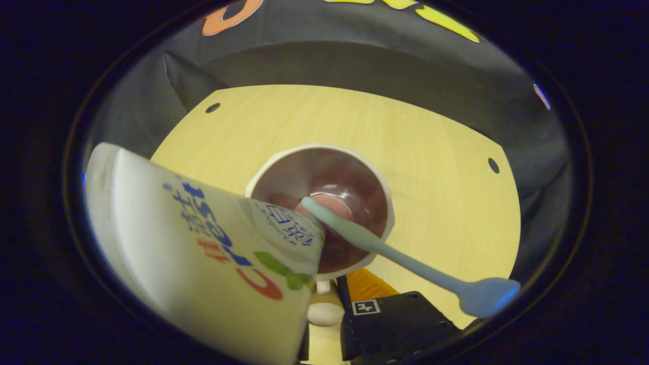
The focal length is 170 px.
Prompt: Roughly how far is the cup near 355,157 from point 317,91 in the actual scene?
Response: 39.7cm

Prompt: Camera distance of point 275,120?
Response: 32.0cm

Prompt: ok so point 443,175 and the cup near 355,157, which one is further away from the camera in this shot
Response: Point 443,175

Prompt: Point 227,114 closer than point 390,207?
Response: Nope

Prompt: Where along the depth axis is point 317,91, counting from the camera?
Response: 37.2cm

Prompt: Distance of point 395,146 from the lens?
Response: 29.1cm

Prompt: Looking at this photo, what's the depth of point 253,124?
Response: 31.7cm

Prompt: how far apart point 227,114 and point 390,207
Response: 46.5cm

